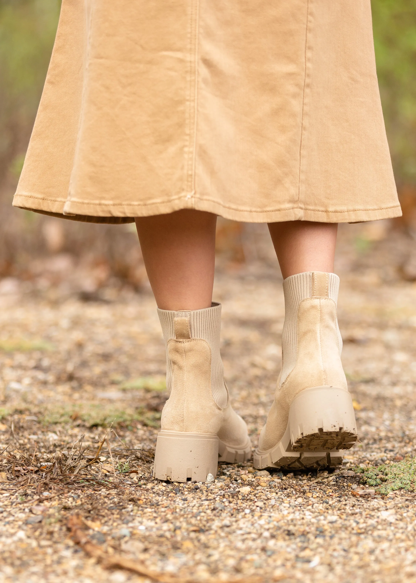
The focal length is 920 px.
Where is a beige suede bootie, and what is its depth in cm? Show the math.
Pixel: (308, 382)
Edge pixels: (303, 466), (317, 272)
Apparent size = √((317 − 303)² + (466 − 272)²) = 195 px
Real size ≈ 21.6 cm
Depth = focal length × real size / apparent size = 920 × 21.6 / 195 = 101.9 cm
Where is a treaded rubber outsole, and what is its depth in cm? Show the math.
Pixel: (314, 431)
Edge pixels: (258, 468), (350, 398)
Apparent size = √((350 − 258)² + (468 − 398)²) = 116 px
Real size ≈ 12.3 cm
Depth = focal length × real size / apparent size = 920 × 12.3 / 116 = 97.6 cm
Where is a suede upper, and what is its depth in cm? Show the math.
Pixel: (306, 355)
Edge pixels: (272, 446), (328, 275)
Apparent size = √((328 − 272)² + (446 − 275)²) = 180 px
Real size ≈ 20.0 cm
Depth = focal length × real size / apparent size = 920 × 20.0 / 180 = 102.2 cm
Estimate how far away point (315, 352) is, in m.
1.013
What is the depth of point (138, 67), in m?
0.935
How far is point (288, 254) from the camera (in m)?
1.038
